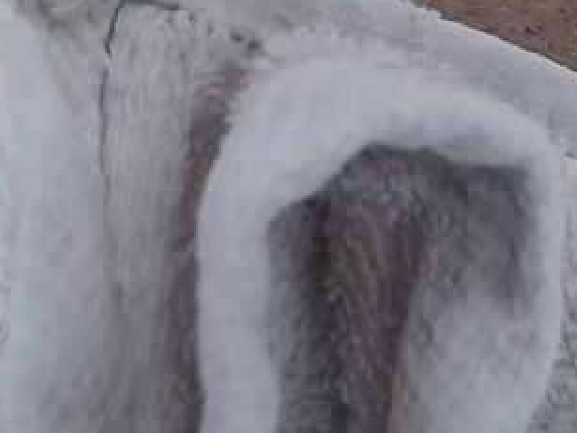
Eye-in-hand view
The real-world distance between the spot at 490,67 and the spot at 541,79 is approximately 0.008 m.
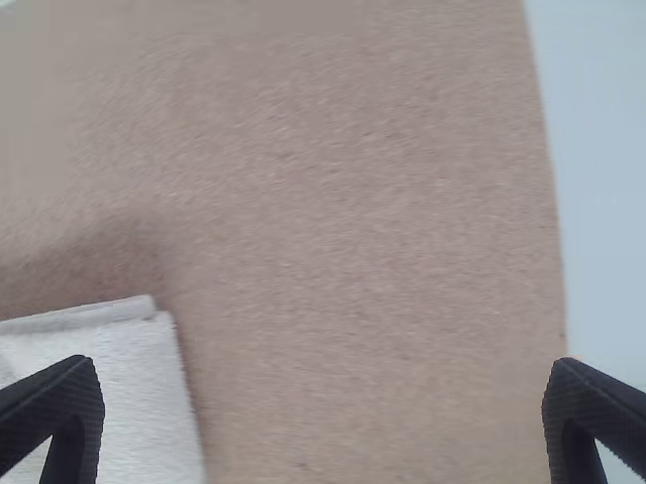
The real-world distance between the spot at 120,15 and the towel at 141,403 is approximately 0.208 m.
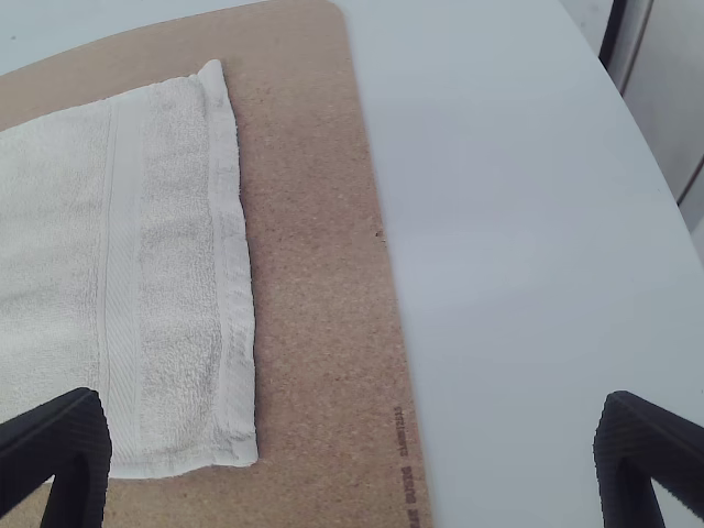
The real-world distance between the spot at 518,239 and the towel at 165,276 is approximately 0.191 m.
